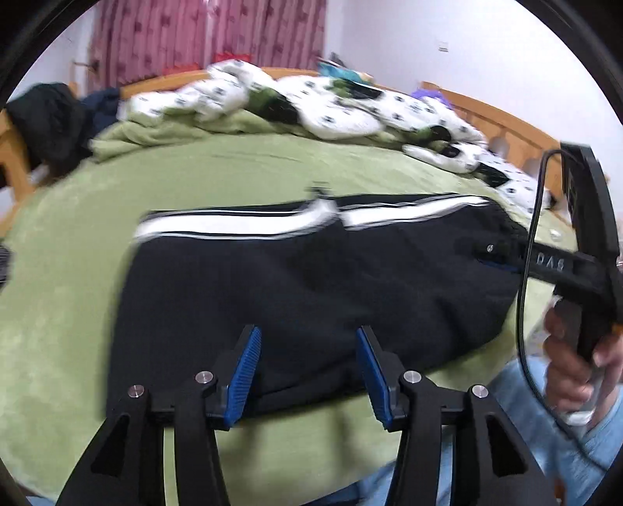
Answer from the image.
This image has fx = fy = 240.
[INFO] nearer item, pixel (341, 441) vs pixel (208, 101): pixel (341, 441)
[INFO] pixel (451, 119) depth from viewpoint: 24.8 inches
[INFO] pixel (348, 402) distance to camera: 6.5 inches
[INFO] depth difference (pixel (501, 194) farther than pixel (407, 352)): 18.6 inches
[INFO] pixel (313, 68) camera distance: 74.3 inches
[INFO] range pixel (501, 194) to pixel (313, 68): 91.9 inches
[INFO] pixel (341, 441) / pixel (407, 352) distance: 3.7 inches
